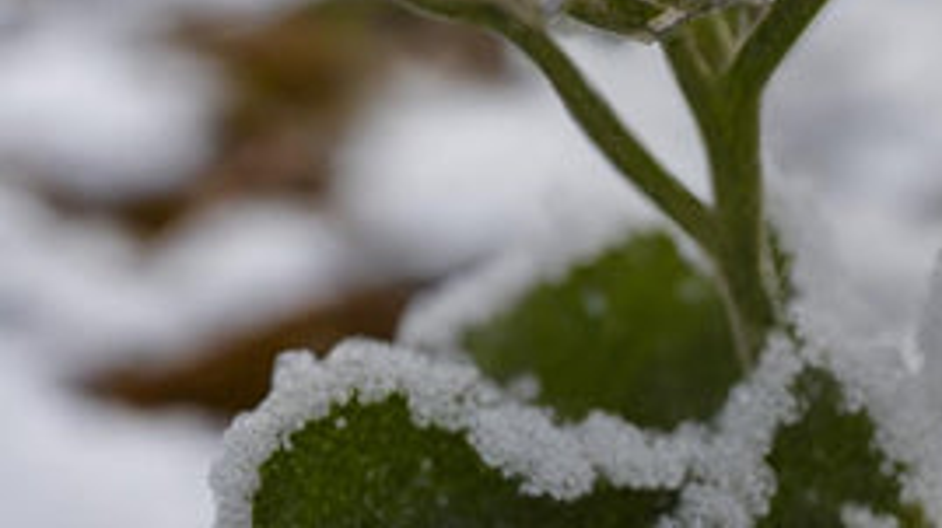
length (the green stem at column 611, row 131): 2.6 centimetres
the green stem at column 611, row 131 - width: 0.3 centimetres
